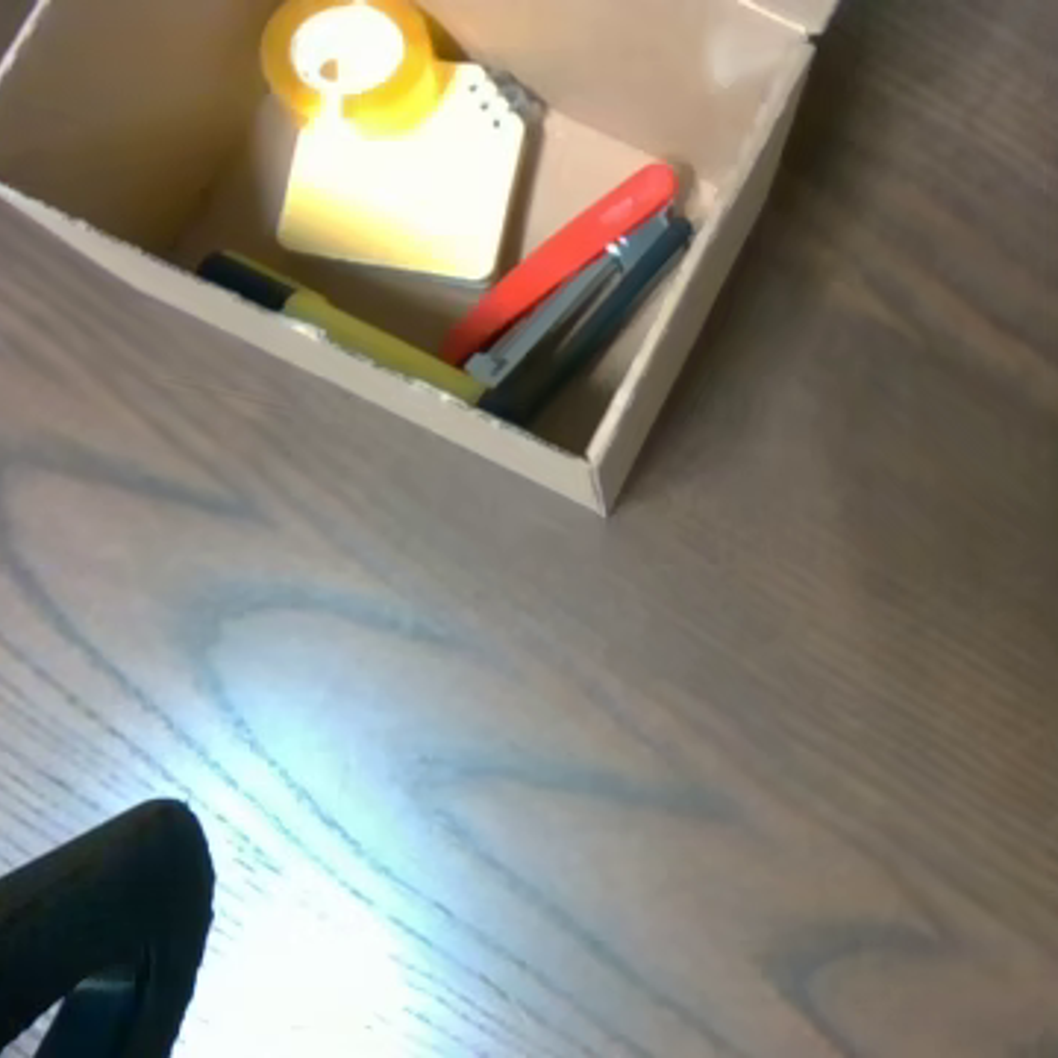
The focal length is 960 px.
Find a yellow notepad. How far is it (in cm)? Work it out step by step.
Location: (395, 204)
Opposite edges: (298, 141), (514, 184)
Apparent span = √((514 − 298)² + (184 − 141)²) = 220 px
Actual span ≈ 7.9 cm
Distance = focal length × actual span / apparent span = 960 × 7.9 / 220 = 34.5 cm
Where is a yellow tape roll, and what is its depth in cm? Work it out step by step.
Location: (351, 63)
Opposite edges: (263, 67), (448, 67)
Apparent span = 448 − 263 = 185 px
Actual span ≈ 6.3 cm
Distance = focal length × actual span / apparent span = 960 × 6.3 / 185 = 32.7 cm
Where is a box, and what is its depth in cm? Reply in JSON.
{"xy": [121, 133], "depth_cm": 29.6}
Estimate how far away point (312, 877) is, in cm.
32.2
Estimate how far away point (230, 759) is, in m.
0.326
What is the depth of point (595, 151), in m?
0.352
